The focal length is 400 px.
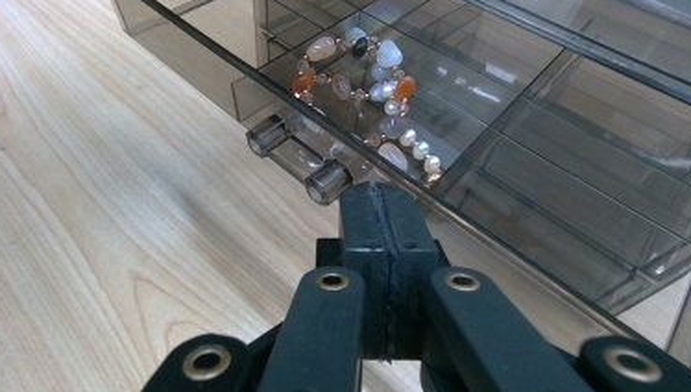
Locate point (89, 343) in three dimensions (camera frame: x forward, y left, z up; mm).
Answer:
(158, 102, -59)

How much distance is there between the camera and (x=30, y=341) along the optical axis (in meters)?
0.156

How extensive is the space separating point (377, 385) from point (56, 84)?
25.6 centimetres

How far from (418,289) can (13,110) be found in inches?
10.43

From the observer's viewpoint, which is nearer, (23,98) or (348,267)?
(348,267)

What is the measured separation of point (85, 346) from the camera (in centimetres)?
15.7

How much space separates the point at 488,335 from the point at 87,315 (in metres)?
0.169

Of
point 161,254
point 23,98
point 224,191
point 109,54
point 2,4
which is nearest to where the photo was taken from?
point 161,254

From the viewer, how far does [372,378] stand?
0.531 feet

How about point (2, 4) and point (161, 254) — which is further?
point (2, 4)

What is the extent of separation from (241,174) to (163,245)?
0.176ft

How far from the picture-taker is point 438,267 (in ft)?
0.256

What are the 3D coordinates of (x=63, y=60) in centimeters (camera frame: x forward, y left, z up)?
(25.8, 18.6, 9.0)

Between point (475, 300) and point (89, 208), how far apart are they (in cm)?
19.6

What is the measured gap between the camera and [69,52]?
0.263 m

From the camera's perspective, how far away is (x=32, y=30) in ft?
0.897

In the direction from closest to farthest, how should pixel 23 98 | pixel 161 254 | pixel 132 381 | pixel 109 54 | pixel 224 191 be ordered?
pixel 132 381, pixel 161 254, pixel 224 191, pixel 23 98, pixel 109 54

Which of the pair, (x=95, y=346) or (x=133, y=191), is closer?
(x=95, y=346)

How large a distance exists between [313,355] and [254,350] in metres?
0.012

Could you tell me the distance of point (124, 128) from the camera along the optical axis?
228mm

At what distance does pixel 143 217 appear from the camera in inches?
7.66

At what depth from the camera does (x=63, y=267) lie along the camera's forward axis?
17.6 cm

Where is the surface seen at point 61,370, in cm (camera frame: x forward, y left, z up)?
(15.2, 10.9, -6.7)
